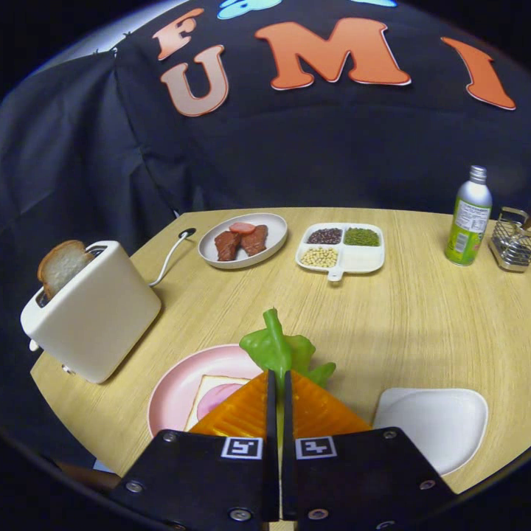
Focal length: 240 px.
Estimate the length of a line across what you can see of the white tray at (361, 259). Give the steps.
Physical span ≈ 17.0 cm
Opposite edges: (296, 251), (383, 251)
Span in the image = 383 − 296 = 87 px
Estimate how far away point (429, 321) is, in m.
0.30
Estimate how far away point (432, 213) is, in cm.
54.7
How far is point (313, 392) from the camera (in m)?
0.11
